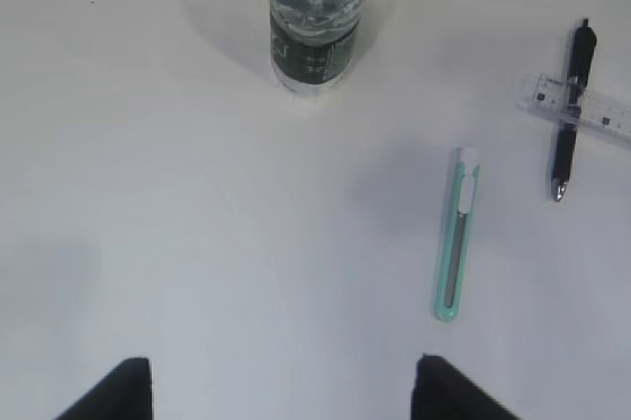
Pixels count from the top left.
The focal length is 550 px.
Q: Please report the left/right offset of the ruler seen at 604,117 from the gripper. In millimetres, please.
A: 246 right
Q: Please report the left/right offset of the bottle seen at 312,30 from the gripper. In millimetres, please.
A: 21 right
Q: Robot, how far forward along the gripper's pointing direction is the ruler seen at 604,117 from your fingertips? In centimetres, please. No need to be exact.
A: 33
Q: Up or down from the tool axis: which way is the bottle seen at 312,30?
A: up
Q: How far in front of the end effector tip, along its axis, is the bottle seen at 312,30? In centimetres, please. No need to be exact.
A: 26
